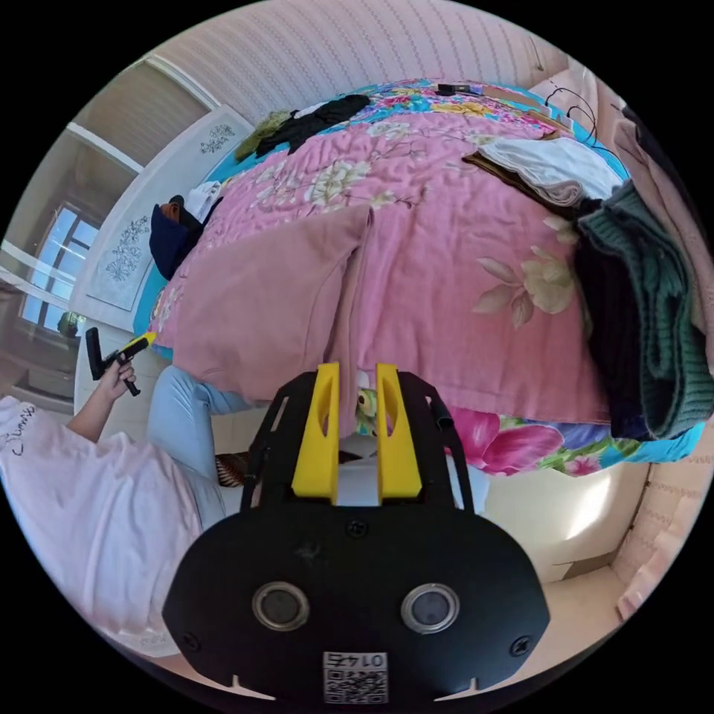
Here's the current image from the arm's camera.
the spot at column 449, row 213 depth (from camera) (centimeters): 21
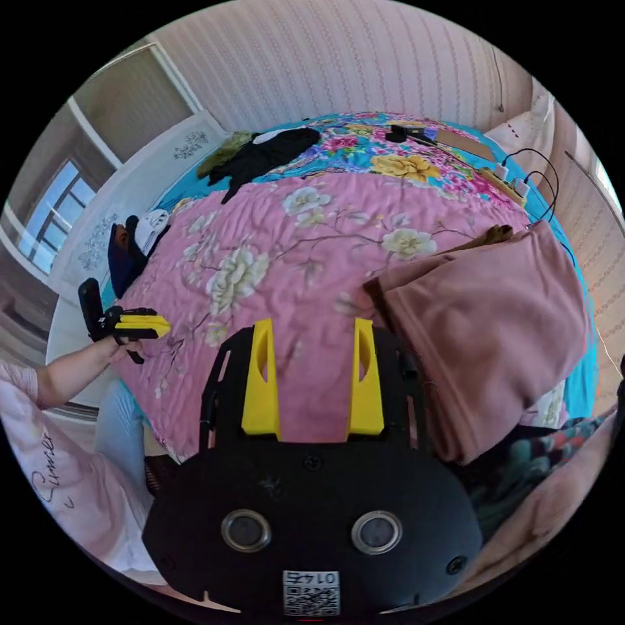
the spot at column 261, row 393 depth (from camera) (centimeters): 7
